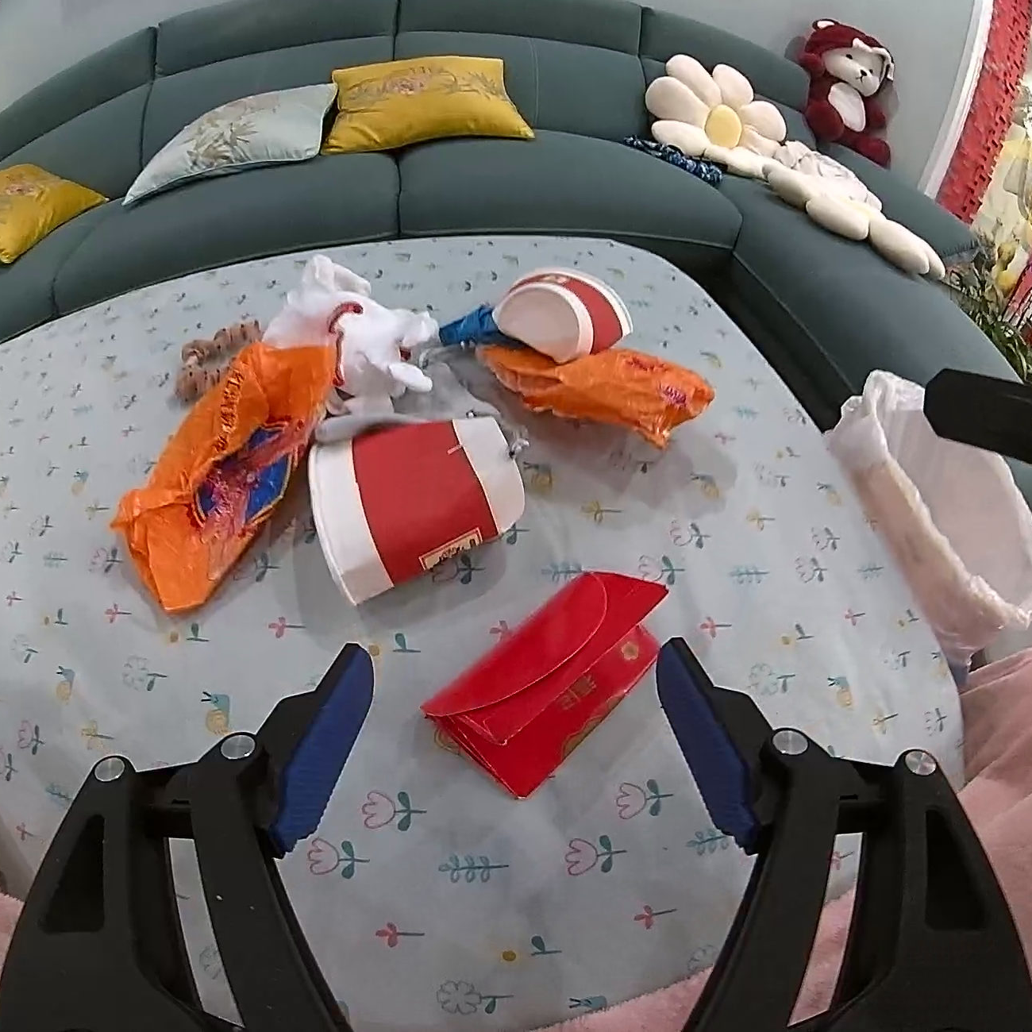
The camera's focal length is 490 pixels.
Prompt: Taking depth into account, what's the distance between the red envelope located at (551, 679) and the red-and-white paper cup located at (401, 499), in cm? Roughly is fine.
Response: about 9 centimetres

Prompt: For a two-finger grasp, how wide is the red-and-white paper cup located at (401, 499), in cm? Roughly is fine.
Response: about 9 centimetres

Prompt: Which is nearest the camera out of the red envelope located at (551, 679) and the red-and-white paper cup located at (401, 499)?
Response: the red envelope

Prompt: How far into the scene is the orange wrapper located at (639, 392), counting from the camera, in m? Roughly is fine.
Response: about 0.23 metres

